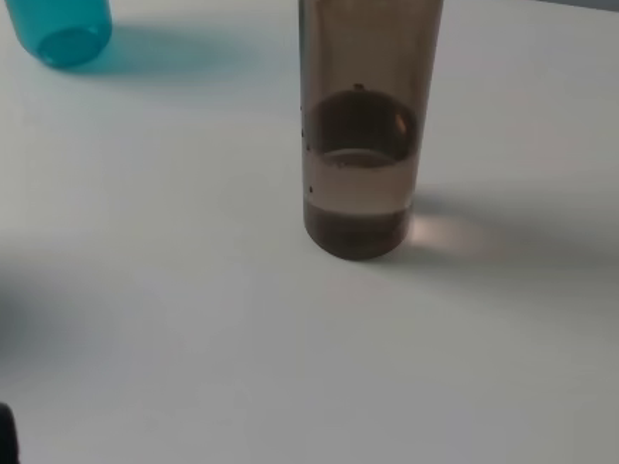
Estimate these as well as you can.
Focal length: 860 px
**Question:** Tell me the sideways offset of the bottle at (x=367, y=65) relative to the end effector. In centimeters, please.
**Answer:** Approximately 2.3 cm right.

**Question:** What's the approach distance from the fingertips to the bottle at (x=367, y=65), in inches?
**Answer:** Around 10.5 in forward.

